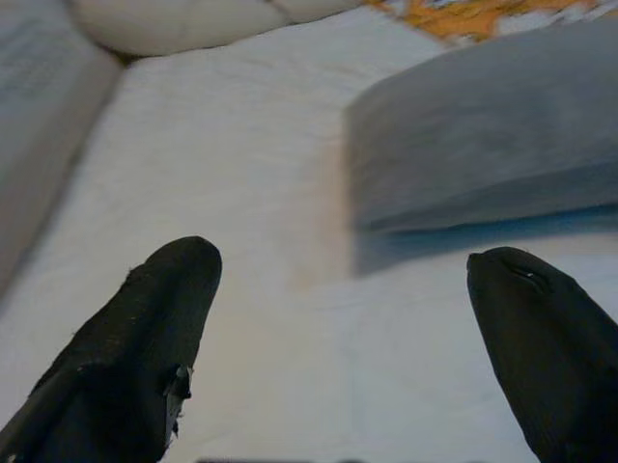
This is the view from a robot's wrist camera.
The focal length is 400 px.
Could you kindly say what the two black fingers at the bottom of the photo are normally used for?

Gripping and picking up objects

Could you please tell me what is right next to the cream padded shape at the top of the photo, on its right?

An orange and white patterned area

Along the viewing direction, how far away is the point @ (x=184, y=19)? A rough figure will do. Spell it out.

Ninety-seven centimetres.

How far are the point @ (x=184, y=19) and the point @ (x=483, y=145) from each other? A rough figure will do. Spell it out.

Ninety-one centimetres.

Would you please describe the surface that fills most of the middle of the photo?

A pale, whitish surface that looks like fabric

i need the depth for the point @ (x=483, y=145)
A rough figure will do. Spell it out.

Thirty-two centimetres.

